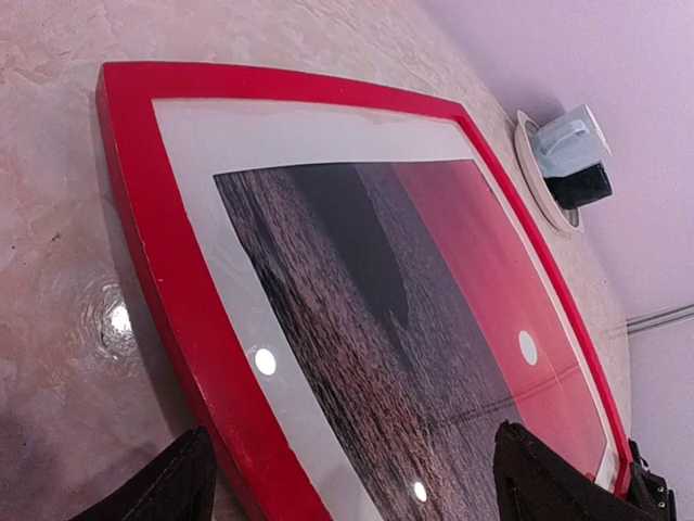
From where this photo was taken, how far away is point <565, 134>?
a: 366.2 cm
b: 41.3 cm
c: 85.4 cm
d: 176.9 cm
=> b
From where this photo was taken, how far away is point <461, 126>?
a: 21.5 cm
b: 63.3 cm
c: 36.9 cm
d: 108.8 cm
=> c
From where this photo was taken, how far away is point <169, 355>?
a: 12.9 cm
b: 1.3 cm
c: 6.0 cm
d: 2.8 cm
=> a
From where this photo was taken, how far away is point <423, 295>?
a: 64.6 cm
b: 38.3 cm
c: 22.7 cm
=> c
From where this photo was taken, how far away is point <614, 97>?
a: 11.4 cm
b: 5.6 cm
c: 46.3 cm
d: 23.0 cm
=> c
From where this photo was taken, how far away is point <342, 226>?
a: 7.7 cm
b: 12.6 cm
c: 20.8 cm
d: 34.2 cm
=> c
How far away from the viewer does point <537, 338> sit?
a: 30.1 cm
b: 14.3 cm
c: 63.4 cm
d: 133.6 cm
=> a
